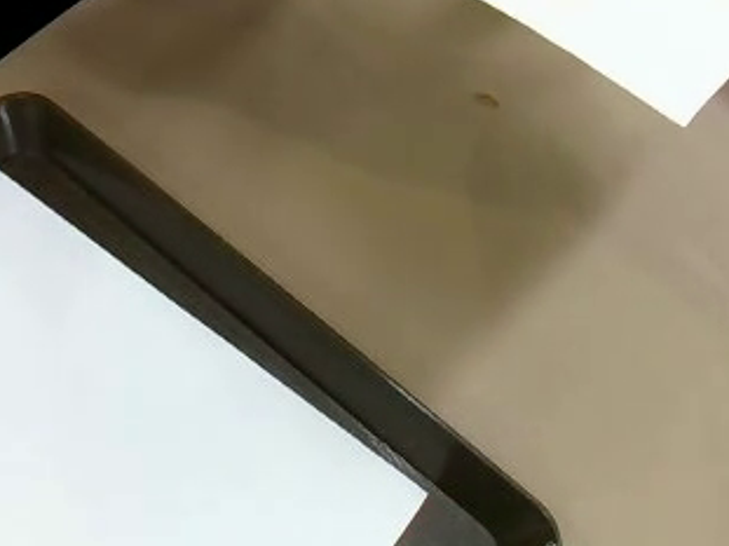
> Report the depth value at pixel (146, 174). Roughly is fine.
47 cm
> What is the Euclidean distance between pixel (205, 408) and pixel (99, 373)? Roughly is fine.
6 cm
> Tell me the distance between the camera and pixel (284, 523). Roughly is fine.
39 cm
> Measure how far pixel (226, 408) and pixel (146, 174) are from each other. Roughly is fine.
15 cm
> How much extra depth does pixel (477, 317) have over pixel (226, 408)? Roughly is fine.
6 cm
> how about pixel (205, 408), is it farther than 80 cm from the camera
Answer yes or no.
no
